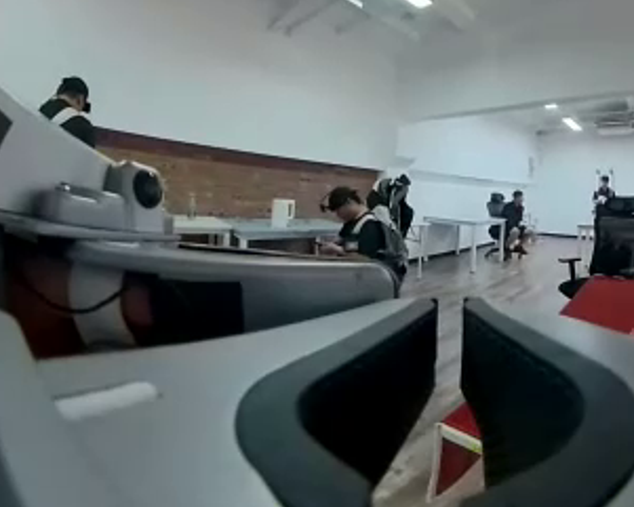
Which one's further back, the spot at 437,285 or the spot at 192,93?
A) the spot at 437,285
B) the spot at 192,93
A
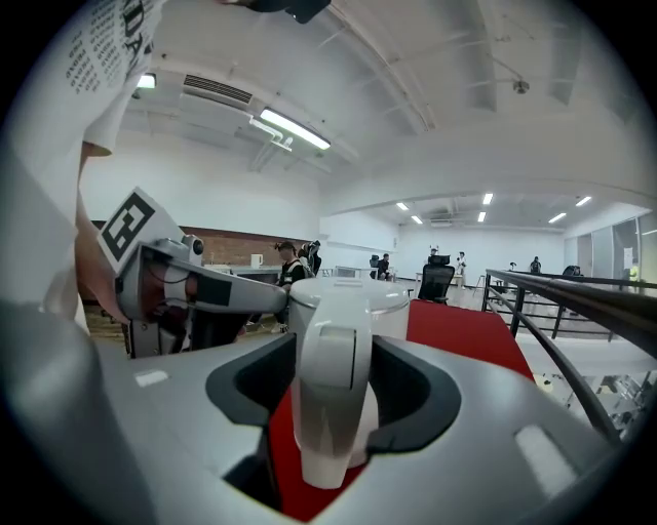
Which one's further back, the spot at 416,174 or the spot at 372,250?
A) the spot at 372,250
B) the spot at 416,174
A
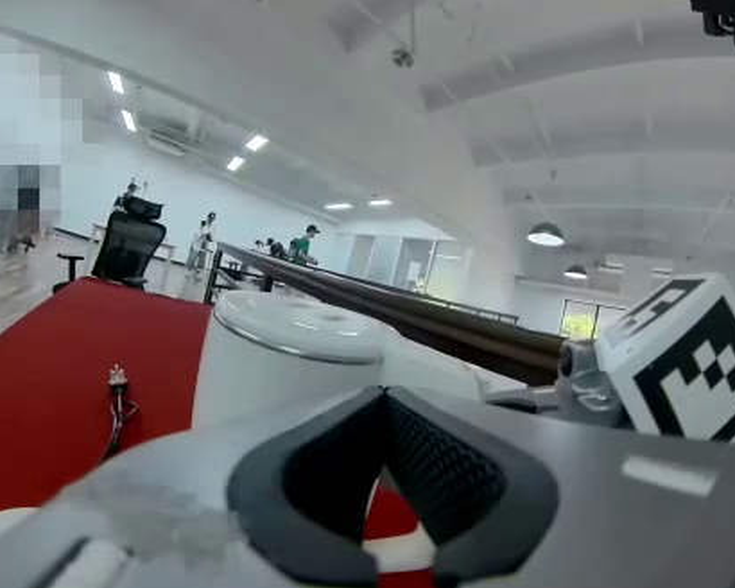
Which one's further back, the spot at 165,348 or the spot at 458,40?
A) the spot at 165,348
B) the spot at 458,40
B
